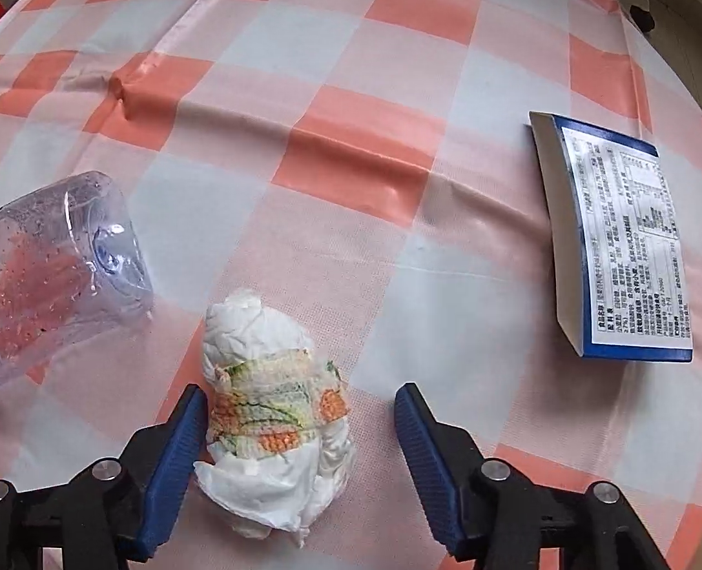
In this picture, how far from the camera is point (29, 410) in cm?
approx. 11.9 centimetres
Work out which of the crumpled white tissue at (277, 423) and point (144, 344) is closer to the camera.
the crumpled white tissue at (277, 423)
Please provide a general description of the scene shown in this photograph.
A crumpled white tissue with a green and orange pattern lies between the two jaws of a gripper on a table covered with a red and white checked cloth. A clear container lying on its side is partly visible at the left, and a blue-edged carton with a white printed label stands at the right.
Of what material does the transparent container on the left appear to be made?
Clear plastic.
